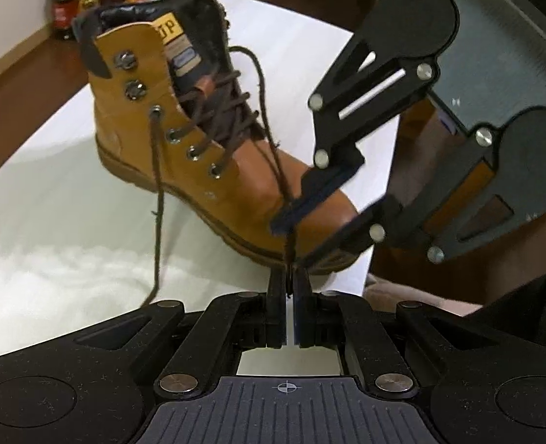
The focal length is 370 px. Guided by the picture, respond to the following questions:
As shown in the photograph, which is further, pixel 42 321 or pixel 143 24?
pixel 42 321

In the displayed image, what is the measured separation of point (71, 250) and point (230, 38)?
1.421 feet

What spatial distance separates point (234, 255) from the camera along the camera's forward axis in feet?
1.095

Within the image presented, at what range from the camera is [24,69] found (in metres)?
1.364

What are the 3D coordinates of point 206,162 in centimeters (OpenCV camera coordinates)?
(-4.9, -4.3, 26.3)

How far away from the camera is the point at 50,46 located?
1.474 meters

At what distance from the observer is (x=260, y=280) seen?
32.3 cm

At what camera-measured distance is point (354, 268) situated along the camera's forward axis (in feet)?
1.137

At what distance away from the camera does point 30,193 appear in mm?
317

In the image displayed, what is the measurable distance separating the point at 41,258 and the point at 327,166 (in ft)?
0.889

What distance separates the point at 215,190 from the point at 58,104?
1402 mm

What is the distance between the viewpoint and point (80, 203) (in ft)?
1.071

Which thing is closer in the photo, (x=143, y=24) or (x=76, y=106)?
(x=143, y=24)

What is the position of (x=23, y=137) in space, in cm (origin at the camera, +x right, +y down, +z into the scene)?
(-99.5, -30.7, 117.7)

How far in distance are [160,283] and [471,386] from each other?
28.3cm

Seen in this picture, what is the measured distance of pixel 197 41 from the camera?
244 millimetres

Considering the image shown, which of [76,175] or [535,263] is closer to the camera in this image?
[76,175]

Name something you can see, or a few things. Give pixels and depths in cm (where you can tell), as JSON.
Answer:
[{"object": "tan lace-up boot", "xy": [187, 144]}, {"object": "white table", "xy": [16, 232], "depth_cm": 29.2}]
